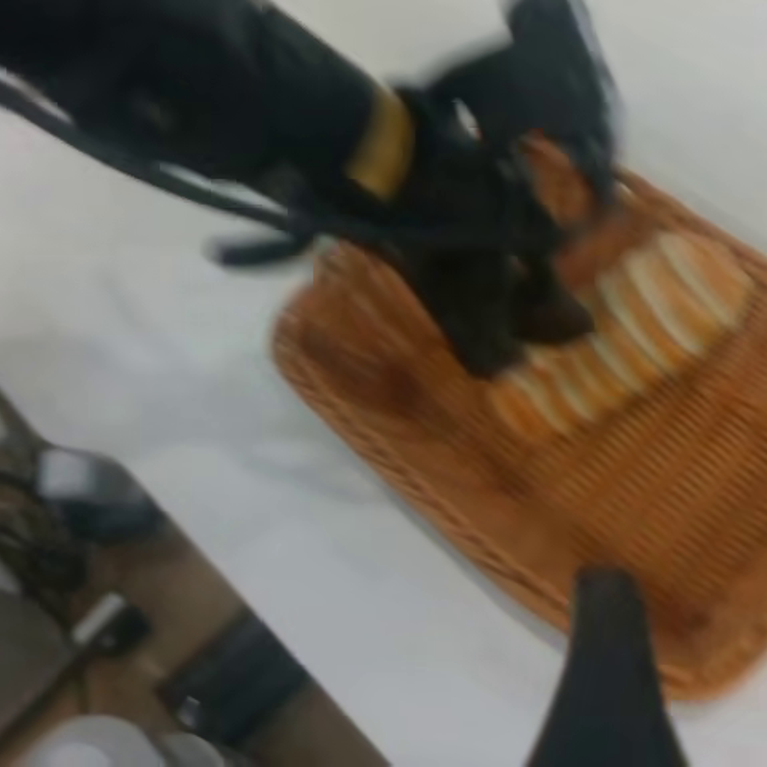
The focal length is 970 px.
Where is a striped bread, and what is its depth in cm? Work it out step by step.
Pixel: (675, 294)
Edge pixels: (515, 432), (728, 250)
Span in pixels = sqrt((728 - 515)^2 + (432 - 250)^2) = 280 px
Physical span ≈ 14.4 cm
Depth = focal length * physical span / span in pixels = 970 * 14.4 / 280 = 49.9 cm
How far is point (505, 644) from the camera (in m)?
0.509
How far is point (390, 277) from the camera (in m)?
0.528
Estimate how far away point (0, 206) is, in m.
0.668
